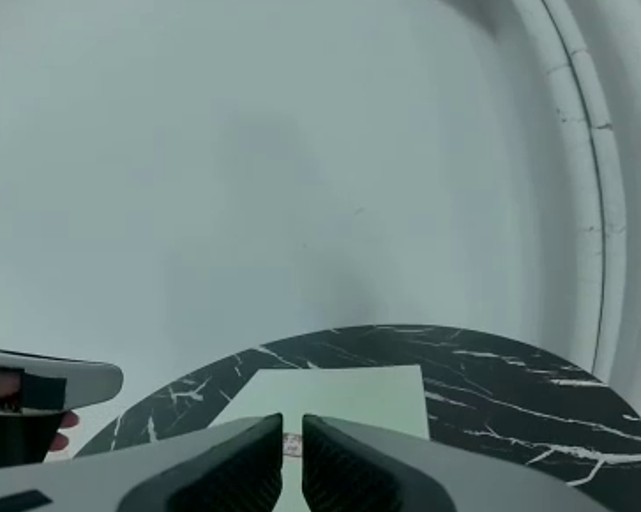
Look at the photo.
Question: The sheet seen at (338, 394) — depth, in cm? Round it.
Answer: 29

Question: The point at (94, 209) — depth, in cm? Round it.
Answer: 56

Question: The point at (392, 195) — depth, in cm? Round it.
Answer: 67

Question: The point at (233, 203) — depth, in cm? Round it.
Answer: 62

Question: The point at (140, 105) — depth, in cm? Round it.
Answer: 56

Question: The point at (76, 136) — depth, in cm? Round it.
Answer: 54

